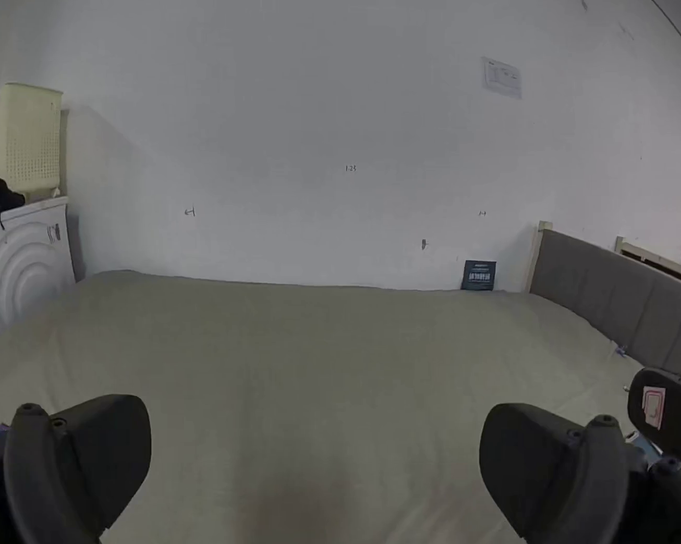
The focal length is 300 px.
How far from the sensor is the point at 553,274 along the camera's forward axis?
1.092m

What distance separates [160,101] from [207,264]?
73.0 centimetres

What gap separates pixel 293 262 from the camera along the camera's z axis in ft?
3.902

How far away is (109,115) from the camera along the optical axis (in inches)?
35.44

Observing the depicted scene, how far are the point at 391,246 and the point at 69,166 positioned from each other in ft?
5.121

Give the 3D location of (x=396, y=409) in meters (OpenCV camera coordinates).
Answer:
(0.112, 0.271, 0.538)

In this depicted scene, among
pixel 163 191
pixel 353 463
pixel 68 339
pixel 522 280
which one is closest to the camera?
pixel 353 463

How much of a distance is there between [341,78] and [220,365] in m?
1.066

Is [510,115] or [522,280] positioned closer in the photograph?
[510,115]

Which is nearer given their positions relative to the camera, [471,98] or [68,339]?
[68,339]

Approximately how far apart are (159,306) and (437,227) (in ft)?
3.633

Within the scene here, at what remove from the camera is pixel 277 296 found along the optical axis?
1035 millimetres

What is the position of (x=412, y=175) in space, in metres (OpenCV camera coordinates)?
(0.295, -0.385, 1.132)

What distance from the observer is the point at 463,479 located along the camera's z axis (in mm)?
381

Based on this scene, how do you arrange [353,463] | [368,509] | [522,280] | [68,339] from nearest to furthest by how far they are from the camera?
1. [368,509]
2. [353,463]
3. [68,339]
4. [522,280]

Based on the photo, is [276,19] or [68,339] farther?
[276,19]

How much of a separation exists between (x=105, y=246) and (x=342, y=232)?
43.13 inches

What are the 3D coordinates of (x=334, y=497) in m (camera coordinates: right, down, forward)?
(-0.003, 0.327, 0.349)

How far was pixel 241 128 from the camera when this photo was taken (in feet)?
3.302

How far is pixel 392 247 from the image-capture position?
1.216m

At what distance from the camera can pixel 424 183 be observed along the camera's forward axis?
3.761ft

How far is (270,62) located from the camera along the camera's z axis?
3.064 ft

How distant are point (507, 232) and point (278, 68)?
121.8cm
